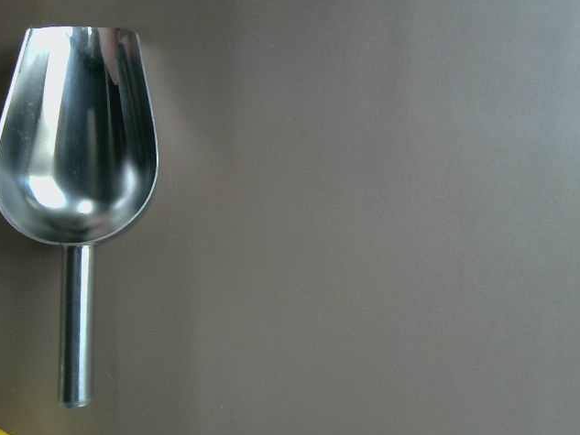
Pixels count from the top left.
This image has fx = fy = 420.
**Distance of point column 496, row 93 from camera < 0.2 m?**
no

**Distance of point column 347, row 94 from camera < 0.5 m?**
yes

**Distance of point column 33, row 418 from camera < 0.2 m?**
no

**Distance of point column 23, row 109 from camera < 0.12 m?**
no

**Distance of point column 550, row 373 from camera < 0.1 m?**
no

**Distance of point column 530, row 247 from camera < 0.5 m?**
yes

